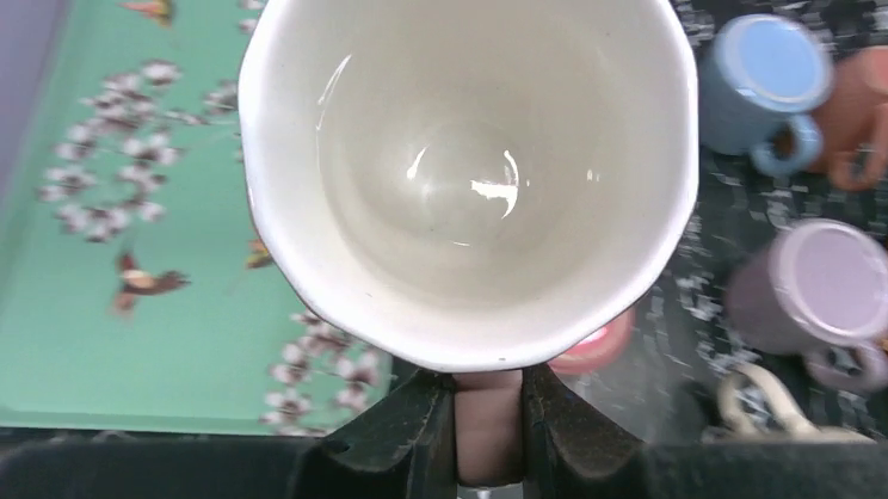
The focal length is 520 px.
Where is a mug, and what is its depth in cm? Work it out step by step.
Location: (813, 297)
Edge pixels: (798, 353), (862, 232)
Apparent size = √((862 − 798)² + (353 − 232)²) = 137 px
Real size ≈ 10.6 cm
Distance from the camera = focal length × real size ÷ apparent size = 520 × 10.6 ÷ 137 = 40.2 cm
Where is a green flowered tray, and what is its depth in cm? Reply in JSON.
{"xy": [162, 339], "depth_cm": 39.6}
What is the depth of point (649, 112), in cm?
9.4
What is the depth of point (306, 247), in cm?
8.5
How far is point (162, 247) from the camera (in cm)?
41.6
